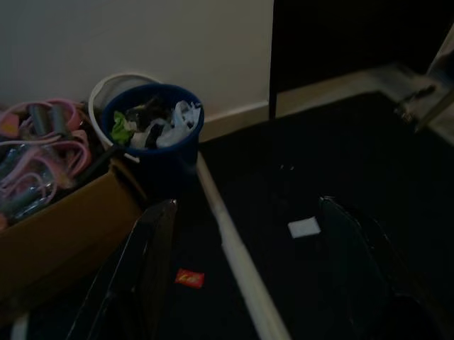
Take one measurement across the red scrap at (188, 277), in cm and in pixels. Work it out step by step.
Real size ~ 9.0 cm
Edge pixels: (176, 274), (204, 281)
Apparent size = sqrt((204 - 176)**2 + (281 - 274)**2) = 29 px
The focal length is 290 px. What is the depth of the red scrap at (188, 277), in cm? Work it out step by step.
Depth = focal length * real size / apparent size = 290 * 9.0 / 29 = 90.0 cm
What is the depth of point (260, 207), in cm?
101.0
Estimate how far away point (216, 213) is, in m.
1.007
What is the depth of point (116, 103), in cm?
90.3
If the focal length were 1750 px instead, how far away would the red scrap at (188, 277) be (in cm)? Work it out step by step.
Depth = focal length * real size / apparent size = 1750 * 9.0 / 29 = 543.1 cm
